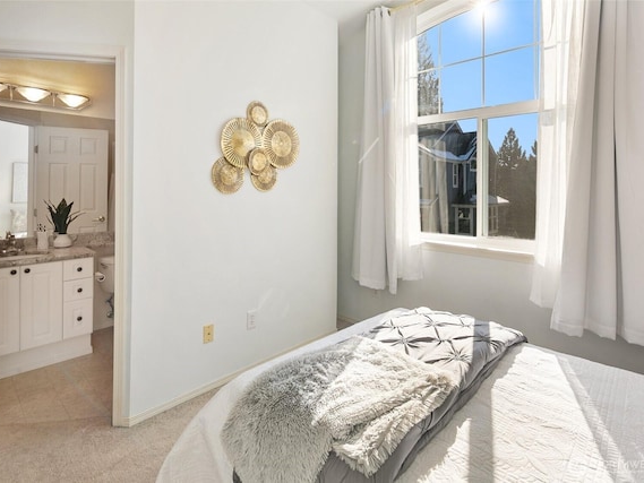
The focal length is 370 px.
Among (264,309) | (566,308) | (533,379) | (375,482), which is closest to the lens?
(375,482)

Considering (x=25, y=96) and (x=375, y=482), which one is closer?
(x=375, y=482)

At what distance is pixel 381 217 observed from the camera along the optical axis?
2972 mm

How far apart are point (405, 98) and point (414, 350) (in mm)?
2055

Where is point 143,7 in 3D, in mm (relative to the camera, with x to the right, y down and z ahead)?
(-902, -1181, 1857)

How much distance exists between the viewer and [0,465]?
64.4 inches

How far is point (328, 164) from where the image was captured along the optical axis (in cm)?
308

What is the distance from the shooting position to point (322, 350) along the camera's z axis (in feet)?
4.53

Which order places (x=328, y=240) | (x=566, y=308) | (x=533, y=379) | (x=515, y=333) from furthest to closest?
(x=328, y=240) → (x=566, y=308) → (x=515, y=333) → (x=533, y=379)

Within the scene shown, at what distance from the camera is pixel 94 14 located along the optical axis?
1.82m

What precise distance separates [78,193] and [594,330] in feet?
12.7

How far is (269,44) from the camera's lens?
2.54 meters

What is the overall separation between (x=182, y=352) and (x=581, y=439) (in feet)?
6.23

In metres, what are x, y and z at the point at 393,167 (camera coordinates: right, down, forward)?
(0.54, -0.56, 2.88)

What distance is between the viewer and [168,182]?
6.63ft

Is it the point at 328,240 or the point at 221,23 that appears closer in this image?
the point at 221,23

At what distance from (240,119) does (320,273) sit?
1.37 meters

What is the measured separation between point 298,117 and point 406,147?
0.84 m

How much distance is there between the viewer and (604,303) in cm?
199

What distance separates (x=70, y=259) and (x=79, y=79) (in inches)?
61.4

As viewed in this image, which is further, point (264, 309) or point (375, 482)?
point (264, 309)

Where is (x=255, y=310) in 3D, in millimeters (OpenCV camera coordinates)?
(-463, 477, 2575)

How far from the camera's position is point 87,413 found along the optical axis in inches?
81.3
